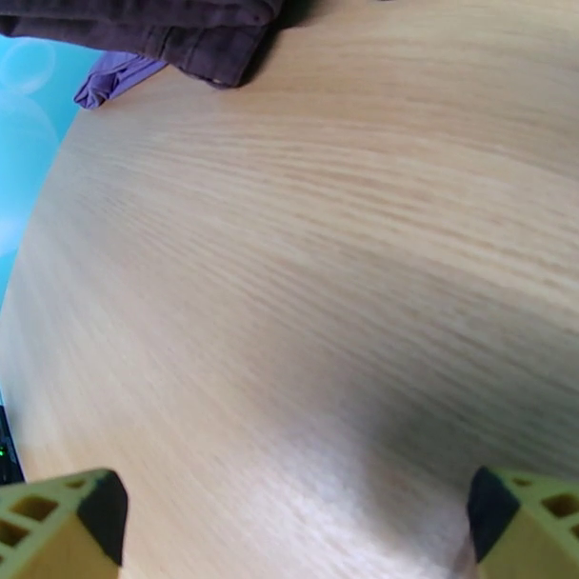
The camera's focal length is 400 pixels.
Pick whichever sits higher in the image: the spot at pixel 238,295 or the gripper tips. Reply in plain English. The spot at pixel 238,295 is higher in the image.
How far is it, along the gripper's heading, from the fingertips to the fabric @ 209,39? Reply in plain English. That'd be 179 mm.
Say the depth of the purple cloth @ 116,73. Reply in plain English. Somewhere near 330 mm.
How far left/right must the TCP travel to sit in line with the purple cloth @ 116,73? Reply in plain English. About 191 mm left.
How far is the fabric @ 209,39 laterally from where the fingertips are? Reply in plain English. Around 54 mm left.
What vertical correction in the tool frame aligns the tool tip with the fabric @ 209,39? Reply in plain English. Go 131 mm up.
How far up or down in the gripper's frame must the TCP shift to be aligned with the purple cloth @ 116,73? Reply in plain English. It's 141 mm up in the gripper's frame.
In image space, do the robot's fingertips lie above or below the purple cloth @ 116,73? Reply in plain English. The robot's fingertips appear below the purple cloth @ 116,73 in the photo.
